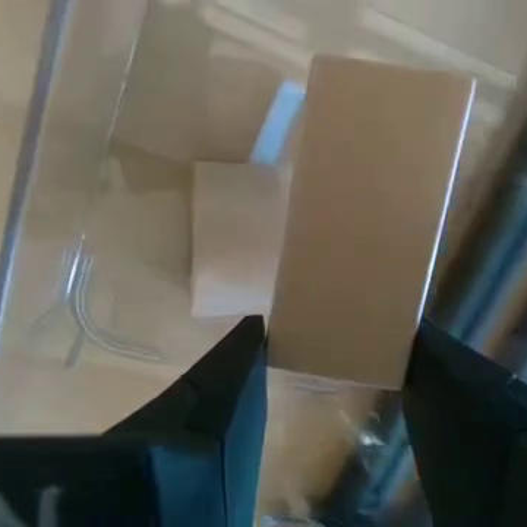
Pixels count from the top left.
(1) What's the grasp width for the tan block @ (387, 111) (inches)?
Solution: 1.1in.
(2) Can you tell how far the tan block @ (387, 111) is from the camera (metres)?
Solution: 0.082m.
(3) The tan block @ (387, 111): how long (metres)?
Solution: 0.057m.
